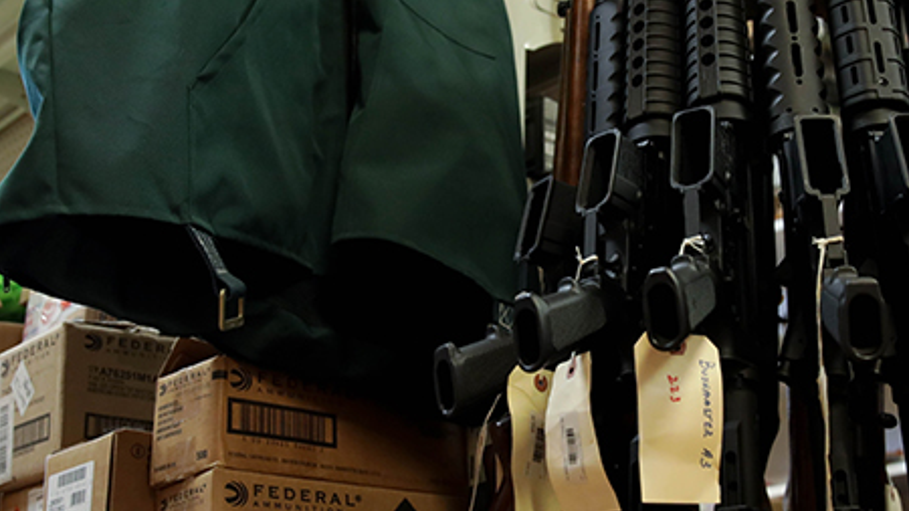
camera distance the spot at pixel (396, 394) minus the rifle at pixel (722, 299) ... 0.36 m
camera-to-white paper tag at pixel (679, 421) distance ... 1.28 m
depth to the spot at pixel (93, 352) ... 1.87 m
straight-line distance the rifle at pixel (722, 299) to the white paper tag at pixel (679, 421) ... 0.15 m
